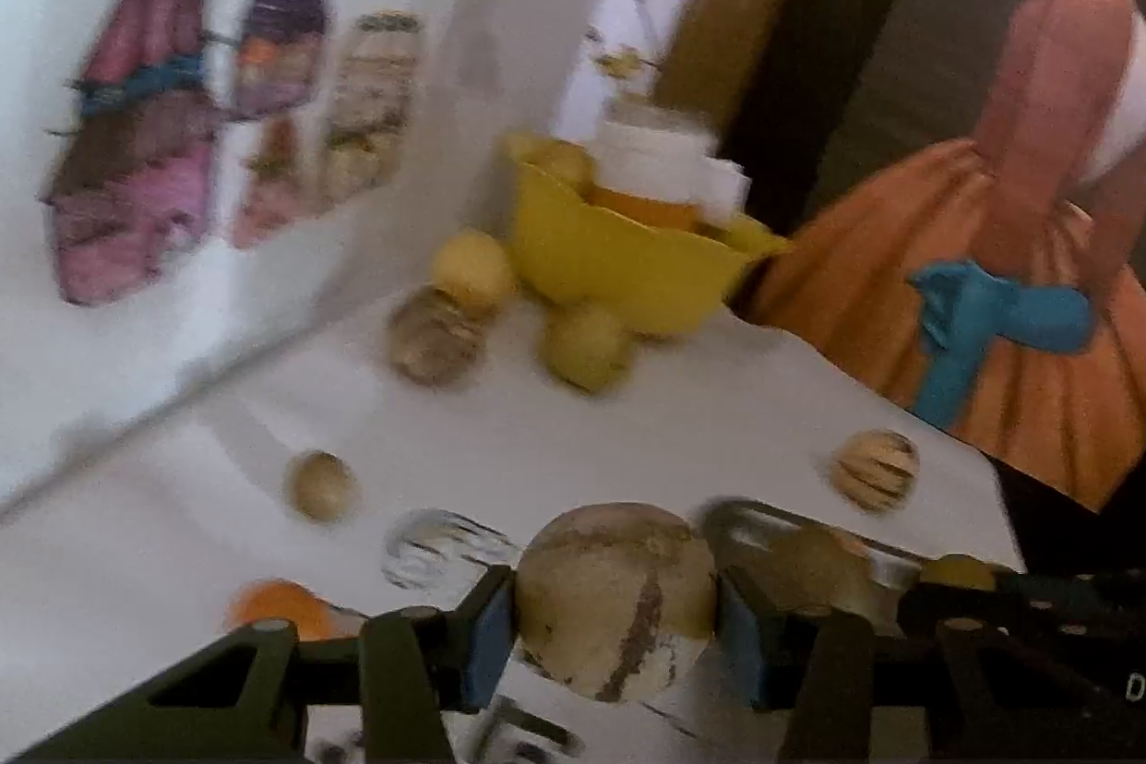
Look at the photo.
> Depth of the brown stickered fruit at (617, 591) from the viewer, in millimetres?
130
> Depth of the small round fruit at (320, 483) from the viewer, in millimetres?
249
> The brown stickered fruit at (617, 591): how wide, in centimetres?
4.1
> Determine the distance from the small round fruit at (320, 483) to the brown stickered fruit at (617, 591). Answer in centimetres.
16.6
